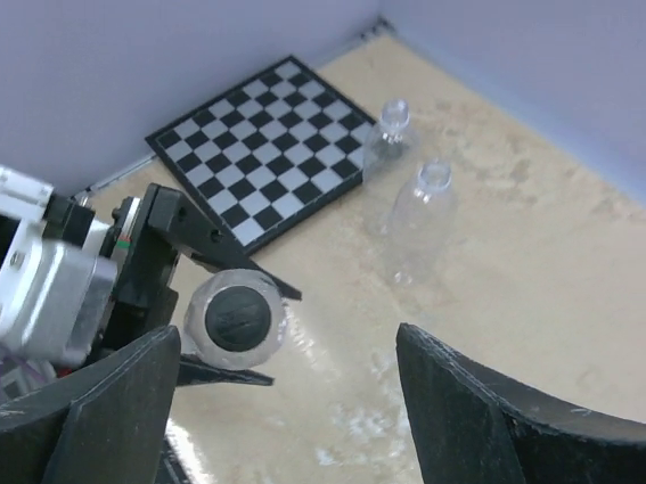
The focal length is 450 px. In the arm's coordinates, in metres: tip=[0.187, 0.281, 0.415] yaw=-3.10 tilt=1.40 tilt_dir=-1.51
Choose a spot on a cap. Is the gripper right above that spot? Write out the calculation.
Cap: pixel (239, 316)
Spot straight below the gripper: (339, 475)
Offset right in the picture ≈ -0.031 m
Offset up in the picture ≈ 0.034 m
Picture right, in the arm's axes = (cos(yaw), sin(yaw)) = (cos(-3.10), sin(-3.10)) = (-0.999, -0.042)
Picture up, in the arm's axes = (-sin(yaw), cos(yaw)) = (0.042, -0.999)
Move = offset right · picture right + offset up · picture up = -0.031 · (-0.999, -0.042) + 0.034 · (0.042, -0.999) = (0.032, -0.033) m
Target = tip + move = (0.187, 0.281) + (0.032, -0.033) = (0.219, 0.248) m
Distance to move = √(0.032² + (-0.033)²) = 0.046 m
Lined up (within 0.02 m)? 0.046 ≥ 0.02, so no
